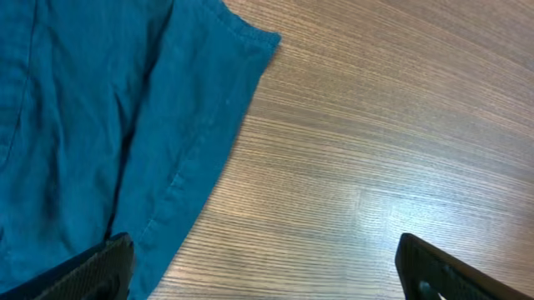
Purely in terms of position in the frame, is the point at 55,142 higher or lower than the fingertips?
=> The point at 55,142 is higher in the frame.
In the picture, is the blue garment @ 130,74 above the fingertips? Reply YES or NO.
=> YES.
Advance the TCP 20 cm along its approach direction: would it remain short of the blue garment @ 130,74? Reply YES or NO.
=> NO
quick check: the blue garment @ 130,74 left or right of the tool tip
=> Left, no doubt.
